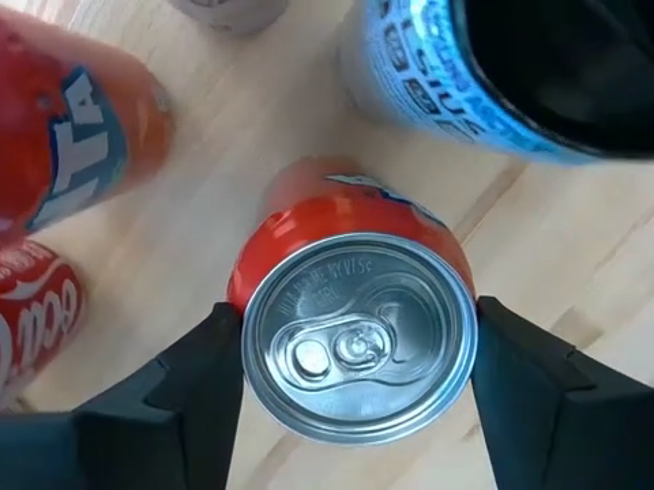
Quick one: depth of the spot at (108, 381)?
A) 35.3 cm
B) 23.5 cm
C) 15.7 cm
B
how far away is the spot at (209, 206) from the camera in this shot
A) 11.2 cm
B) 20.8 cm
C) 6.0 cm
B
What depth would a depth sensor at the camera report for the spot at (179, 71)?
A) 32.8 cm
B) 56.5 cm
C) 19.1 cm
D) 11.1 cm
C
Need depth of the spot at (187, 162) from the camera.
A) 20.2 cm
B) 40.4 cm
A
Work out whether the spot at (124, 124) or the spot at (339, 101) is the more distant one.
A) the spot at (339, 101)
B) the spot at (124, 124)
A
